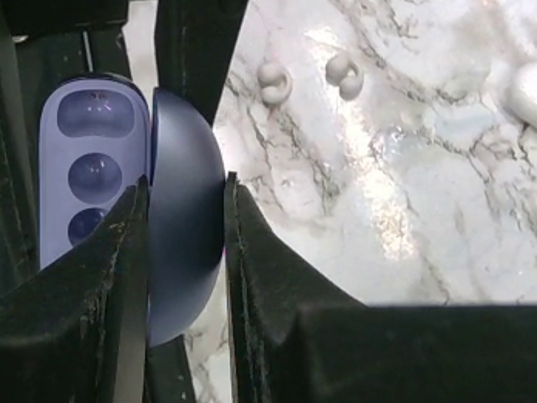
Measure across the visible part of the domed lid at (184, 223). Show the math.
Physical size: about 5.4 cm
Opposite edges: (182, 332), (188, 103)
Apparent size = sqrt((188 - 182)^2 + (332 - 103)^2) = 229 px
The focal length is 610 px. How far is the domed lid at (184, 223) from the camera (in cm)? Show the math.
Depth = focal length * physical size / apparent size = 610 * 5.4 / 229 = 14.4 cm
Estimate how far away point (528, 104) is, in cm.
36.6
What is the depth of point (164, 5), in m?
0.163
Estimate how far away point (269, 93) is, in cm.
41.3
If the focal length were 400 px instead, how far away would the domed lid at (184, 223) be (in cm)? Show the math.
Depth = focal length * physical size / apparent size = 400 * 5.4 / 229 = 9.4 cm
